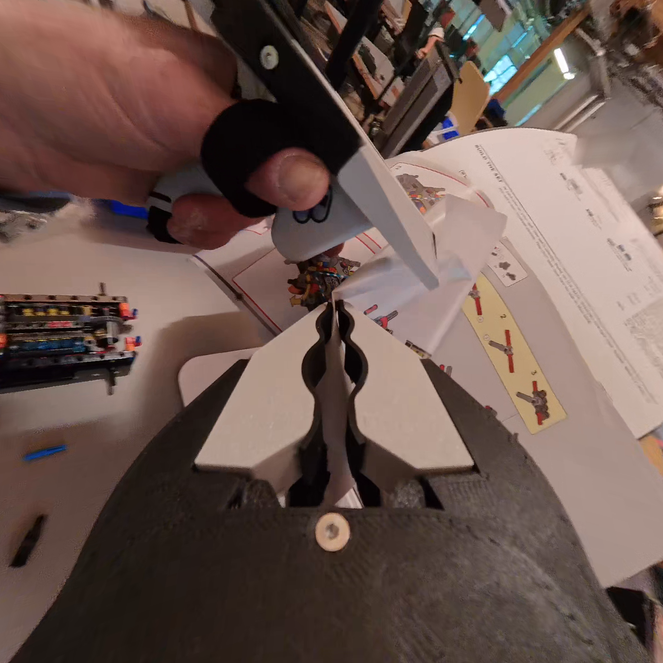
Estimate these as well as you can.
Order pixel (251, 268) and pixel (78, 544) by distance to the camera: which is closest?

pixel (251, 268)

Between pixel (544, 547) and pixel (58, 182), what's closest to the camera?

pixel (544, 547)

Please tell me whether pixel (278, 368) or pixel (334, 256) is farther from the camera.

pixel (334, 256)

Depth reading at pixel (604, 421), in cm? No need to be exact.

20 cm

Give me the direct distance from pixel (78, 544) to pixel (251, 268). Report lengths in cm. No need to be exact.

27 cm

